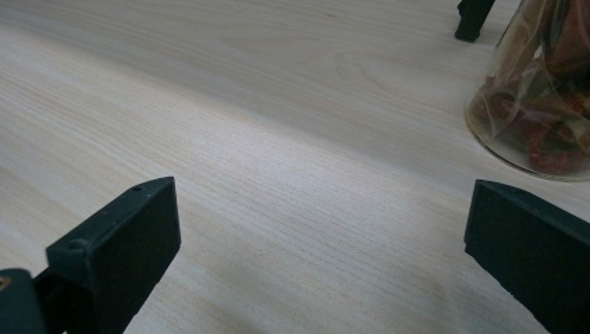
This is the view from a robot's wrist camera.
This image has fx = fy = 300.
Seen from the camera, which is farther off, pixel column 98, row 102 or pixel column 259, row 304? Use a full sentence.
Between pixel column 98, row 102 and pixel column 259, row 304, the greater distance from the camera belongs to pixel column 98, row 102.
I need the actual distance from pixel column 226, row 53 to pixel column 368, row 61, not the on-screen one. Report lengths in centimetres. Use a full sentence.
The distance from pixel column 226, row 53 to pixel column 368, row 61 is 8.9 cm.
is pixel column 226, row 53 behind the pale wooden table at pixel column 278, row 139 depth-wise
Yes
Note to self: check how much farther pixel column 455, row 212 is from the camera than pixel column 532, row 196. Report lengths in centimetres. Use a full sentence.
The difference in camera distance, pixel column 455, row 212 minus pixel column 532, row 196, is 4.4 cm.
Given 10 cm, is pixel column 295, row 176 nearer the camera than that?
No
Compute the depth of pixel column 368, row 61 in camera coordinates. Report lengths in centimetres. Use a full sentence.
Relative to the camera, pixel column 368, row 61 sits at a depth of 18.1 cm.
